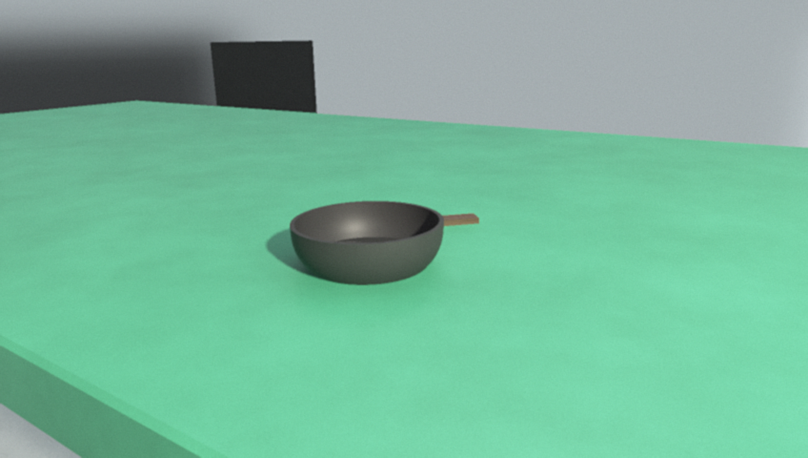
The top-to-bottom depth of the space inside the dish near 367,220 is 0.6 in.
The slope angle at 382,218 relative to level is 79 deg.
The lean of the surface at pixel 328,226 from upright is 15 deg.
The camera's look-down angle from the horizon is 17 deg.
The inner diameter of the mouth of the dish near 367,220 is 2.4 in.
